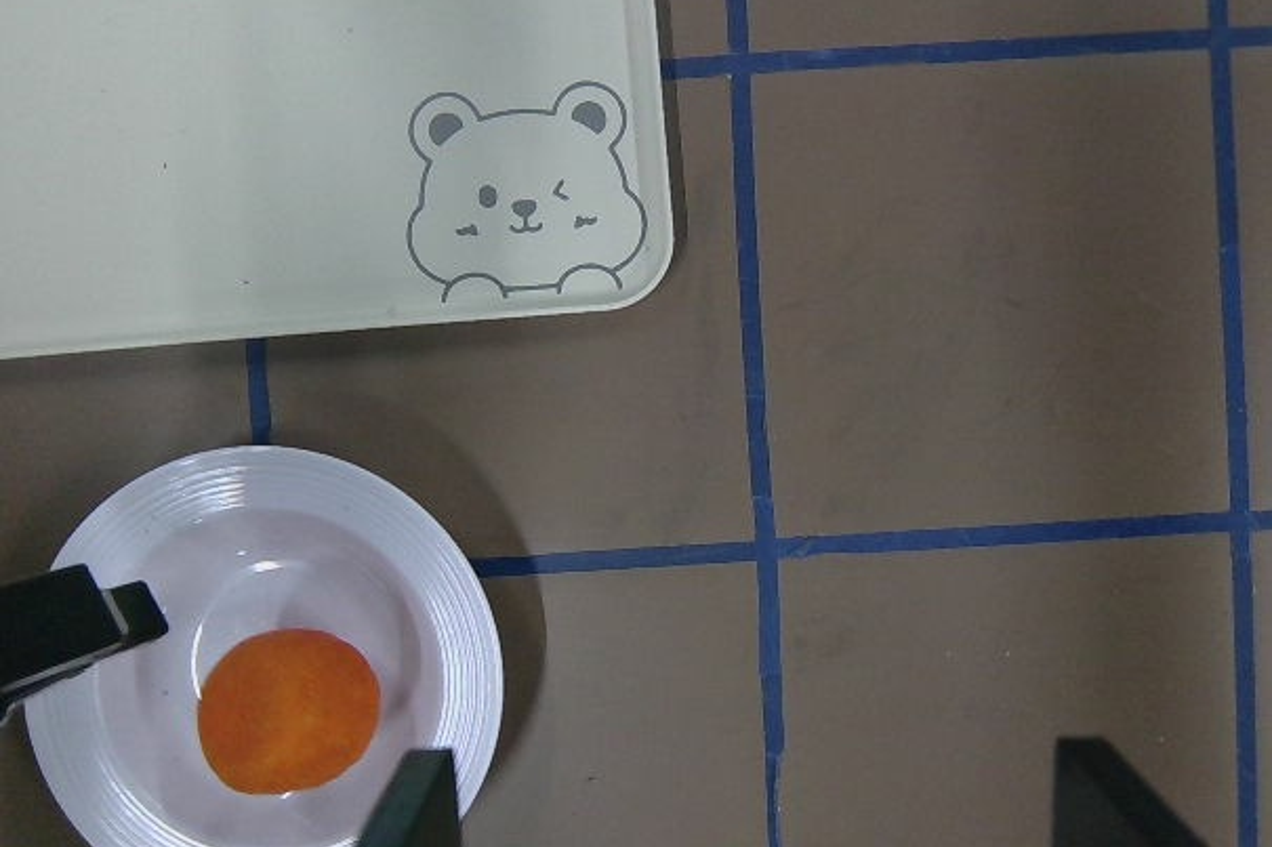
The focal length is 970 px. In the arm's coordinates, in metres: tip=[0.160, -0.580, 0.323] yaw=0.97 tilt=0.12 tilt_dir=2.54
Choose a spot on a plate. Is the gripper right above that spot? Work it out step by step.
Plate: pixel (249, 539)
Spot straight below the gripper: (705, 545)
Offset right in the image ≈ -0.219 m
Offset up in the image ≈ 0.007 m
Image right, in the arm's axes = (cos(yaw), sin(yaw)) = (cos(0.97), sin(0.97)) = (0.565, 0.825)
Image up, in the arm's axes = (-sin(yaw), cos(yaw)) = (-0.825, 0.565)
Move = offset right * image right + offset up * image up = -0.219 * (0.565, 0.825) + 0.007 * (-0.825, 0.565) = (-0.130, -0.177) m
New position = tip + move = (0.160, -0.580) + (-0.130, -0.177) = (0.030, -0.757) m
Length of the move = sqrt((-0.130)^2 + (-0.177)^2) = 0.220 m
Lined up (within 0.02 m)? 0.220 >= 0.02, so no
